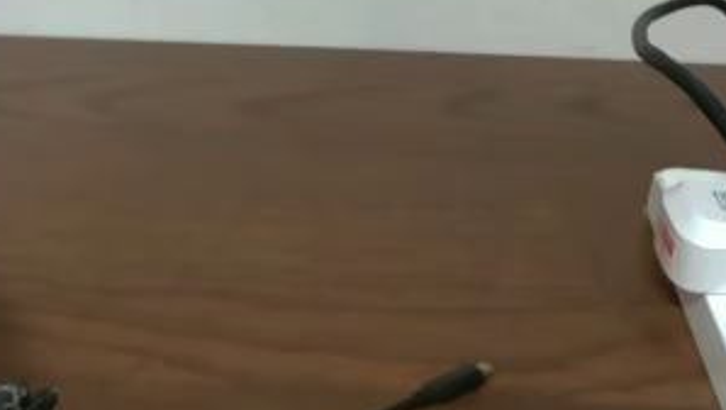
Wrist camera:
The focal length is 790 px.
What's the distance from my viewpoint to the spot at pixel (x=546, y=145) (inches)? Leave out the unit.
18.8
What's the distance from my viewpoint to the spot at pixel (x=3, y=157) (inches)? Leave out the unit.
19.0
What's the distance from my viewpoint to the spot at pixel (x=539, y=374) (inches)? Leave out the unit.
12.7
